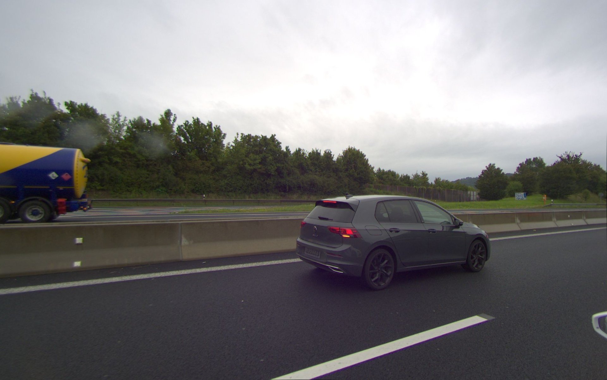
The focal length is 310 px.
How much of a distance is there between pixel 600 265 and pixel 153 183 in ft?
139

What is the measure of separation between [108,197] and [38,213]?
320 centimetres

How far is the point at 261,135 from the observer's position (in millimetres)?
53614

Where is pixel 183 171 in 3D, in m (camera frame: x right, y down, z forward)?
(-17.08, -2.76, 43.60)

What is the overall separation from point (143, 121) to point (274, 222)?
140ft

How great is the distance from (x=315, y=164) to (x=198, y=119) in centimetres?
2444

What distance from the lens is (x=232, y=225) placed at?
7333 mm

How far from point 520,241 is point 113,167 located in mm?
16892

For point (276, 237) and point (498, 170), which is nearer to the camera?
point (276, 237)

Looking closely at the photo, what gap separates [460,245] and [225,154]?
47632 millimetres

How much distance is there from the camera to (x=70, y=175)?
14.0 meters

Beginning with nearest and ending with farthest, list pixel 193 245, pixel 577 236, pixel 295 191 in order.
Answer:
pixel 193 245 < pixel 577 236 < pixel 295 191

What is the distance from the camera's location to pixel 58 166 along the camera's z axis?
1372cm

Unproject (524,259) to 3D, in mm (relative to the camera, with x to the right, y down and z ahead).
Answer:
(5074, 1490, 7242)

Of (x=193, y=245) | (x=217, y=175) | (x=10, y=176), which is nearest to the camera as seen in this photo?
(x=193, y=245)

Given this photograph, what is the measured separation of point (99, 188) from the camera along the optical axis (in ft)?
48.2

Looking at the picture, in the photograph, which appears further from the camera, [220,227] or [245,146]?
[245,146]

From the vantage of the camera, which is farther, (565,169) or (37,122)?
(565,169)

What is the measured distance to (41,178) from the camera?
1347 cm

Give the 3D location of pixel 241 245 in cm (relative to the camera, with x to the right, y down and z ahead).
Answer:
(-152, 120, 731)

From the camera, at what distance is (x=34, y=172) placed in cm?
1332

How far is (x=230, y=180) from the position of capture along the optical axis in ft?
158

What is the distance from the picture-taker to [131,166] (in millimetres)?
39300
